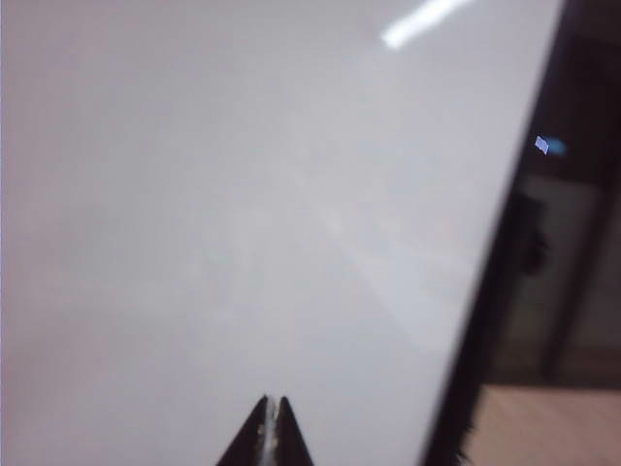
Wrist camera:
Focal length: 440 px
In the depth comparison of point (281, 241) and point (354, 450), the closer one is point (281, 241).
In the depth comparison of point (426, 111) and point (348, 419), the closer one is point (426, 111).
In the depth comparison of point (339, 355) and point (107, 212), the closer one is point (107, 212).
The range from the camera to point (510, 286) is 17.1 inches.
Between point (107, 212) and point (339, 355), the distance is 9.7 inches.
